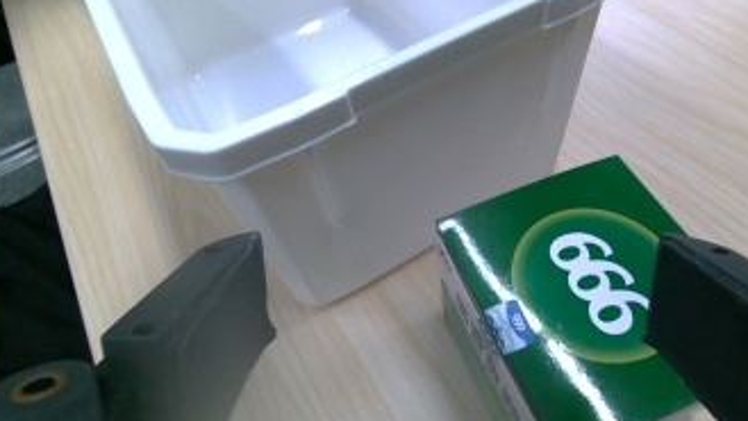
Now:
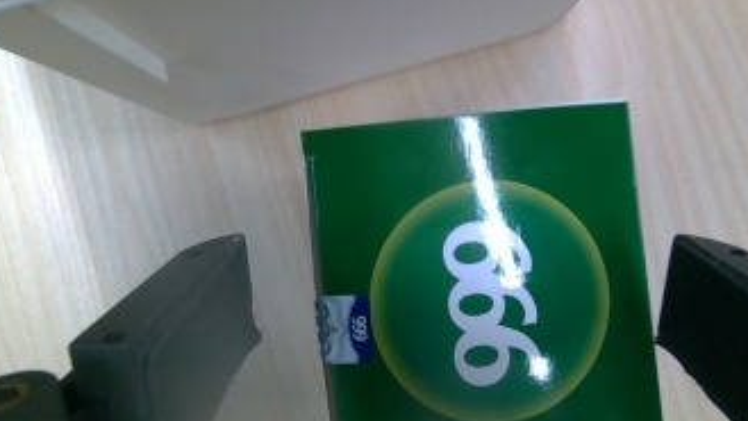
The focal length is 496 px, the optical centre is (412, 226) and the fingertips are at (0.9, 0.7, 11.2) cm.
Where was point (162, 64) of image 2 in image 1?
[337, 217]
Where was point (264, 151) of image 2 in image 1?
[379, 314]
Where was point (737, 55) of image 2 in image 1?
[678, 159]
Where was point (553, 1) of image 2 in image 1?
[543, 149]
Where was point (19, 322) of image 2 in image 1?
out of view
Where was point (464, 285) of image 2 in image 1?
[575, 273]
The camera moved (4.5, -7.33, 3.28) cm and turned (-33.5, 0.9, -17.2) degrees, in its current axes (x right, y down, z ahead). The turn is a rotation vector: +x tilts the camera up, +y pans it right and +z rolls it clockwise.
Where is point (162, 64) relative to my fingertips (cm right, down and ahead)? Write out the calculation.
Same point in image 1: (337, 217)
Lens distortion: small
Corrected for the turn = (337, 217) rotated by (33.5, -0.9, 17.2) degrees = (369, -142)
Shift in x = 369 - 162 = 207 px
Pixels from centre = 369 - 412 = -43 px
Depth = (focal length * move right - pixels from centre * move ahead) / shift = (496 * 4.5 - (-43) * 3.28) / 207 = (2232 - (-141.04)) / 207 = 2373.04 / 207 = 11.5 cm
Right of the camera = (x - centre x) * depth / focal length = (162 - 412) * 11.5 / 496 = -5.8 cm
Down from the camera = (y - centre y) * depth / focal length = (64 - 226) * 11.5 / 496 = -3.8 cm
From the fingertips = (right, down, depth) - fingertips = (-5.8, -3.8, 11.5) - (0.9, 0.7, 11.2) = (-6.7, -4.5, 0.3) cm
Between the fingers? no
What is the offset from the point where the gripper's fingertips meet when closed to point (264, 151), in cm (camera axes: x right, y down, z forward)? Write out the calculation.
Same point in image 1: (379, 314)
Lens distortion: small
Corrected for the turn = (379, 314) rotated by (33.5, -0.9, 17.2) degrees = (388, -1)
Shift in y = -1 - 151 = -152 px
Pixels from centre = -1 - 226 = -227 px
Depth = (focal length * move down - pixels from centre * move ahead) / shift = (496 * (-7.33) - (-227) * 3.28) / (-152) = (-3635.68 - (-744.56)) / (-152) = -2891.12 / (-152) = 19.0 cm
Right of the camera = (x - centre x) * depth / focal length = (264 - 412) * 19.0 / 496 = -5.7 cm
Down from the camera = (y - centre y) * depth / focal length = (151 - 226) * 19.0 / 496 = -2.9 cm
From the fingertips = (right, down, depth) - fingertips = (-5.7, -2.9, 19.0) - (0.9, 0.7, 11.2) = (-6.6, -3.6, 7.8) cm
Between the fingers? no
